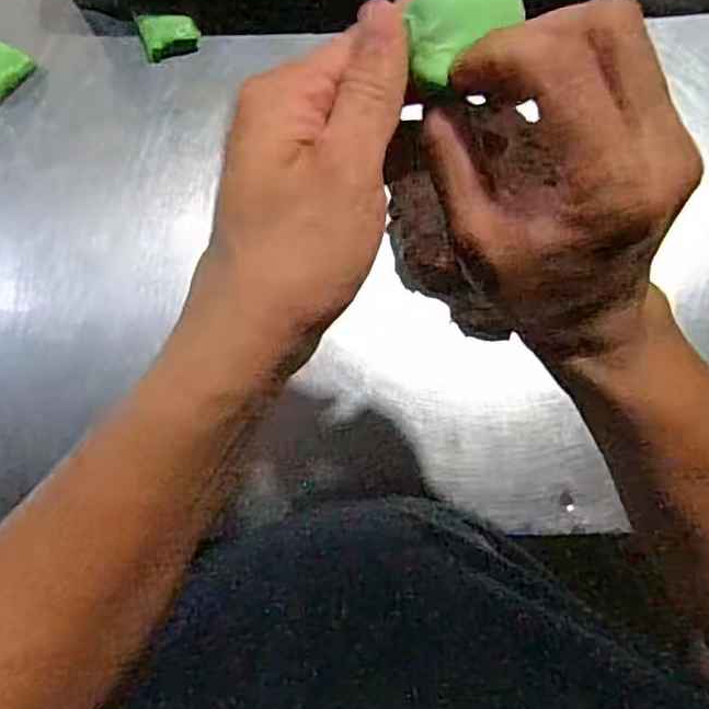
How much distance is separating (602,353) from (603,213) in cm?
7.4

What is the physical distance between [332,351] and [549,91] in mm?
363

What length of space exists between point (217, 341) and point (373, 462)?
33.7 cm

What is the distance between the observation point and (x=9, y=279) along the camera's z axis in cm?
57.0

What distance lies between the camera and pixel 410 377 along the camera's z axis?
0.56m

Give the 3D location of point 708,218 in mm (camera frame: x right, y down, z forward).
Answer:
(282, -109, 571)

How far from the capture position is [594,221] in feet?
0.75

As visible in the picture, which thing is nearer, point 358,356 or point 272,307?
point 272,307

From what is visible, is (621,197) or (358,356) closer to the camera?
(621,197)

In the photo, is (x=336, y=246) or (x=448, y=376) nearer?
(x=336, y=246)

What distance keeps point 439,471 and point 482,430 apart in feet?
0.15

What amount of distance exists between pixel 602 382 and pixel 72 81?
0.51m

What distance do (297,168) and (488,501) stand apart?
0.39 m

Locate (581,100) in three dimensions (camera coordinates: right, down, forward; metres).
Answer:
(0.067, -0.075, 0.210)

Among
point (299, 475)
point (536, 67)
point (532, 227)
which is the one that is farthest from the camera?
point (299, 475)

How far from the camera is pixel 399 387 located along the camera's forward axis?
0.56 meters

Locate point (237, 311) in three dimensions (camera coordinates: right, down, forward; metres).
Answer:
(-0.037, -0.014, 0.230)

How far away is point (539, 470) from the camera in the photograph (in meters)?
0.55

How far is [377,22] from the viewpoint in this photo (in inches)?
9.03

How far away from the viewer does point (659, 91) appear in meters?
0.23

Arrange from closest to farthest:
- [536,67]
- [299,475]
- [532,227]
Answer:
[536,67] → [532,227] → [299,475]

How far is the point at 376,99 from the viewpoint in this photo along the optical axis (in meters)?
0.23

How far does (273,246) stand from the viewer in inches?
8.85
